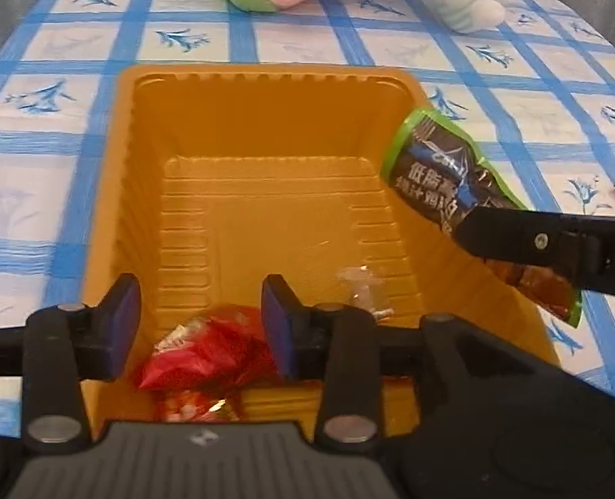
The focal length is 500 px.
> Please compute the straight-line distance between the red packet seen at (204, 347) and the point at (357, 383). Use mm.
Roughly 168 millimeters
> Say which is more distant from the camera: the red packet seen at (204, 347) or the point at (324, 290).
The point at (324, 290)
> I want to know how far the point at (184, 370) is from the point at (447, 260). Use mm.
Roughly 162 millimeters
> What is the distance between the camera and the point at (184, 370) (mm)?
Roughly 230 millimeters
